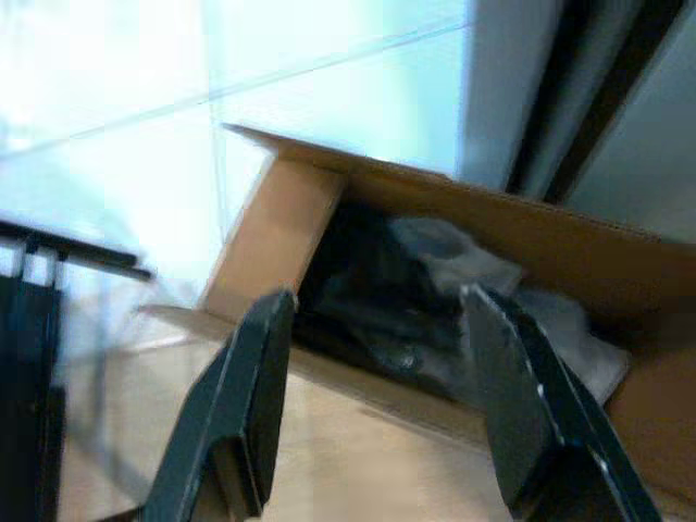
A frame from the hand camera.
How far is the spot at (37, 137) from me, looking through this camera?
It's roughly 870mm from the lens.
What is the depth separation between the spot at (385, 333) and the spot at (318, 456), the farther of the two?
Something like 220mm.
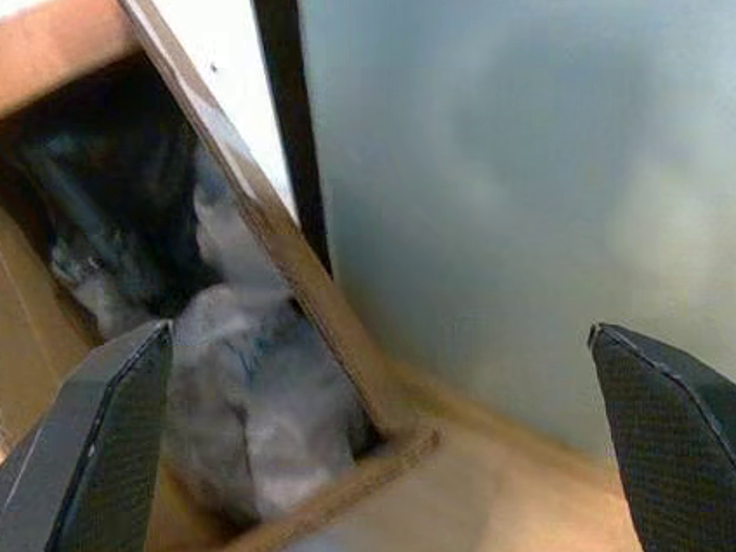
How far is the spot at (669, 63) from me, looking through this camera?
It's roughly 203mm from the lens.
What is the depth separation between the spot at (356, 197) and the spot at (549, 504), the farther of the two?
Something like 295mm.
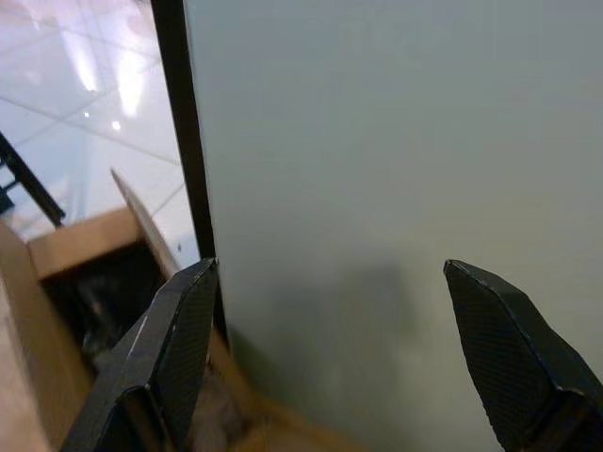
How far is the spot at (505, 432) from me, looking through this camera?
It's roughly 82mm from the lens.
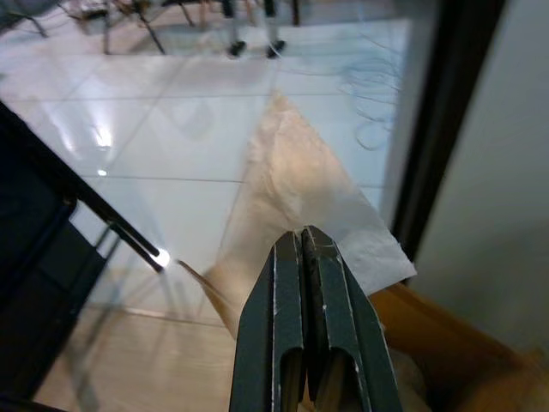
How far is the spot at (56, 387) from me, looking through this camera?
It's roughly 800mm from the lens.
